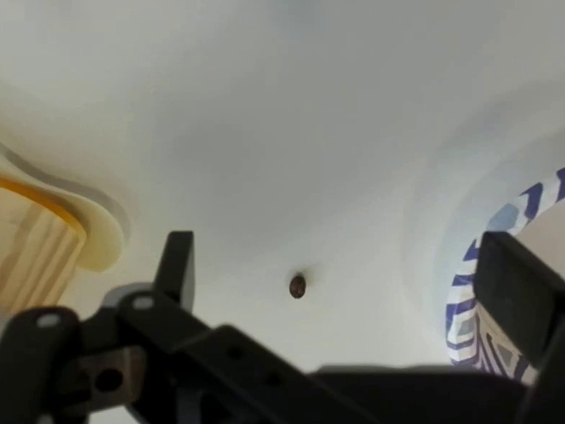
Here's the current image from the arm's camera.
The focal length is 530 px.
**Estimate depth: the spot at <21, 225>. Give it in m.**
About 0.224m

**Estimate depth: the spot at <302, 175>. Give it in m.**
About 0.248m

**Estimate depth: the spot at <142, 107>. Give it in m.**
About 0.226m

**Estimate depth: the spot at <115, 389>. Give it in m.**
About 0.114m

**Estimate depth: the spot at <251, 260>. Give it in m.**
About 0.262m

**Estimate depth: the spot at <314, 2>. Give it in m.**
About 0.218m

